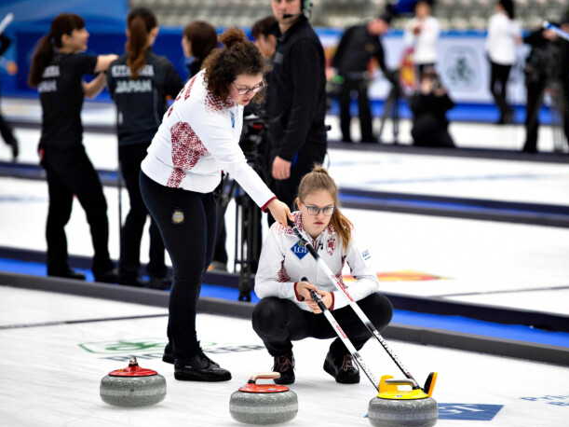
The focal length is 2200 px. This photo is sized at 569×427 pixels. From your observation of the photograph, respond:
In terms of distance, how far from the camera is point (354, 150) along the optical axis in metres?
31.3

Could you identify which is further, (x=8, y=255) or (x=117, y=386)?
(x=8, y=255)

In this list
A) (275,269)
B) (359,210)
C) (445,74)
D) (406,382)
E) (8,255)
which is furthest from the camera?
(445,74)

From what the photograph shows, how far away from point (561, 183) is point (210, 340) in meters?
13.4

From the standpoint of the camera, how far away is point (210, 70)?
860cm

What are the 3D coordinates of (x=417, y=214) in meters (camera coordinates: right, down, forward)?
(1.23, 0.01, 20.25)

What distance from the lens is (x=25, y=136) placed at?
117ft

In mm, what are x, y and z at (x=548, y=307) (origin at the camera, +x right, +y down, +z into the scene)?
(1443, 511, 11988)

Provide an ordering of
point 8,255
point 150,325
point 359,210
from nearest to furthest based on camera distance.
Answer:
point 150,325
point 8,255
point 359,210

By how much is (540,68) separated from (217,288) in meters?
15.0

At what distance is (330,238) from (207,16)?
4524 centimetres

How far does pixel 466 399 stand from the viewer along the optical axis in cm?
851

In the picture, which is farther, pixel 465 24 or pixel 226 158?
pixel 465 24

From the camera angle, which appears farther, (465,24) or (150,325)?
(465,24)

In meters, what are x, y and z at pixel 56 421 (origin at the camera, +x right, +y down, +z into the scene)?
(-0.81, 0.74, 7.78)

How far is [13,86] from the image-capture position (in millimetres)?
55928

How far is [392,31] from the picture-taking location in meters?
44.3

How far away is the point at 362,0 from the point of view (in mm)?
49489

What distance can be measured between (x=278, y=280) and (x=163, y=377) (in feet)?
3.24

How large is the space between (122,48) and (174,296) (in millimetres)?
42768

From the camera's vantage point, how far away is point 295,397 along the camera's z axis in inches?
305

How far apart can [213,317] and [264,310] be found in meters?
3.19

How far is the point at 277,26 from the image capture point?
12663 millimetres
